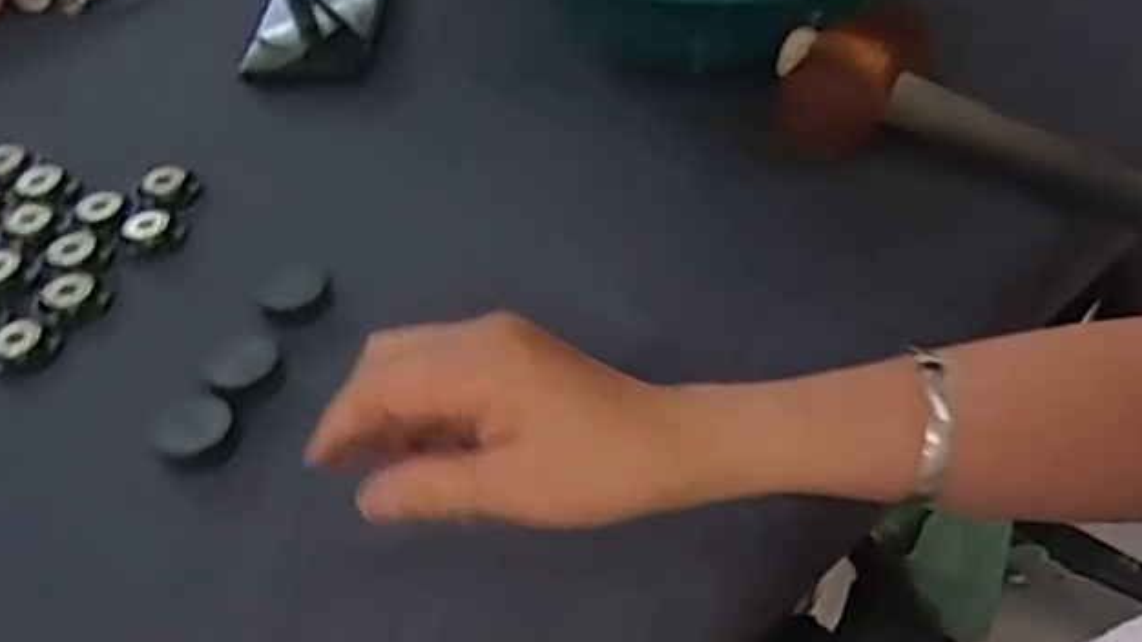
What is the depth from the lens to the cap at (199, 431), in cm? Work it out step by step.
Edges: (151, 431), (238, 431)
Actual span across the line of sight ≈ 3.8 cm
Apparent span = 238 - 151 = 87 px
Focal length ≈ 1040 px
Distance from the camera = focal length × actual span / apparent span = 1040 × 3.8 / 87 = 45.4 cm
